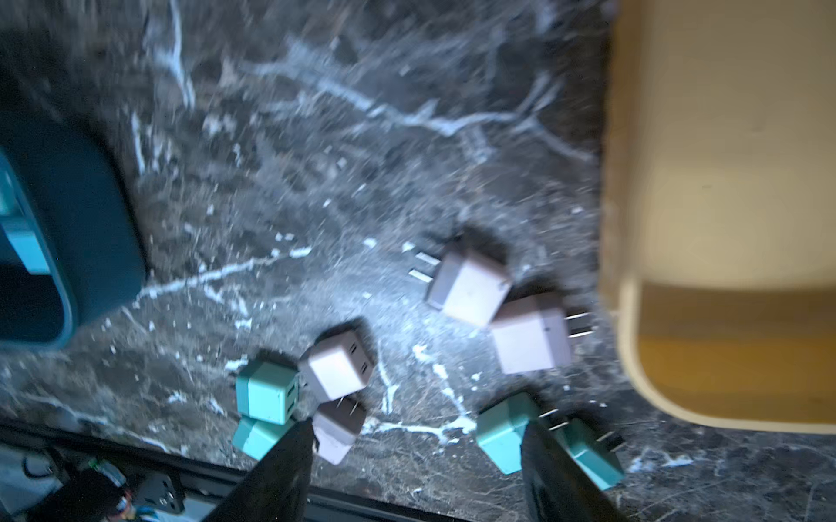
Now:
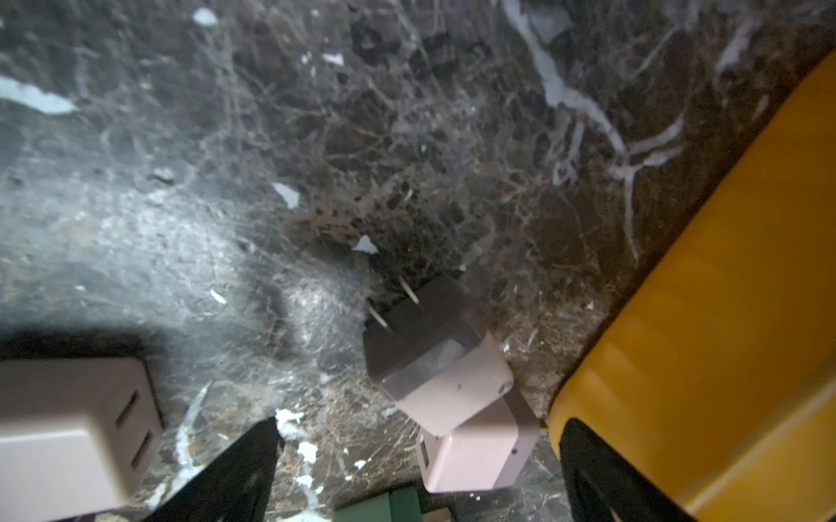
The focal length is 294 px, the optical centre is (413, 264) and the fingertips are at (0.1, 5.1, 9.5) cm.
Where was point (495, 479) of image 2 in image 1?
[549, 356]
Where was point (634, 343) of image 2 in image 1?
[608, 218]
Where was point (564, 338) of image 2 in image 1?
[574, 242]
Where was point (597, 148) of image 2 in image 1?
[495, 129]
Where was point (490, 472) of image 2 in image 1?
[541, 350]
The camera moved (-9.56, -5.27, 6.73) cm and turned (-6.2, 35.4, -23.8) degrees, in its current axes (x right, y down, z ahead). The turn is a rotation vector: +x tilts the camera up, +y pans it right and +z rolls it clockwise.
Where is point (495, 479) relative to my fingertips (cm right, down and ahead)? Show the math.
Same point in image 1: (549, 356)
Lens distortion: small
With the camera's turn undone = (549, 356) rotated by (6.2, -35.4, 23.8) degrees = (323, 325)
Disparity in x = 323 - 495 = -172 px
Pixels from centre = 323 - 413 = -90 px
Depth = (focal length * move right - pixels from centre * move ahead) / disparity = (294 * (-9.56) - (-90) * 6.73) / (-172) = (-2810.64 - (-605.7)) / (-172) = -2204.94 / (-172) = 12.8 cm
Right of the camera ~ 3.6 cm
Down from the camera ~ 8.7 cm
From the fingertips = (right, down, depth) - fingertips = (3.6, 8.7, 12.8) - (0.1, 5.1, 9.5) = (3.5, 3.6, 3.3) cm
Is that point where the fingertips would close? no
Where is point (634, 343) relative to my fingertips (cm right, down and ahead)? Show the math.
Same point in image 1: (608, 218)
Lens distortion: small
With the camera's turn undone = (608, 218) rotated by (6.2, -35.4, 23.8) degrees = (416, 231)
Disparity in x = 416 - 634 = -218 px
Pixels from centre = 416 - 413 = 3 px
Depth = (focal length * move right - pixels from centre * move ahead) / disparity = (294 * (-9.56) - 3 * 6.73) / (-218) = (-2810.64 - 20.19) / (-218) = -2830.83 / (-218) = 13.0 cm
Right of the camera ~ 9.8 cm
Down from the camera ~ 3.3 cm
From the fingertips = (right, down, depth) - fingertips = (9.8, 3.3, 13.0) - (0.1, 5.1, 9.5) = (9.7, -1.8, 3.5) cm
Is that point where the fingertips would close? no
